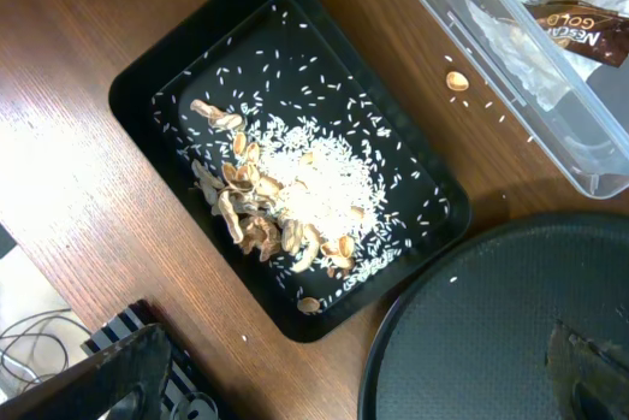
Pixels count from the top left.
[INFO] wrist-cam fingertip alignment to the stray nut at (457, 82): right 85 mm / up 18 mm
[INFO] approach-axis distance from fingertips to the stray nut at (457, 82): 288 mm
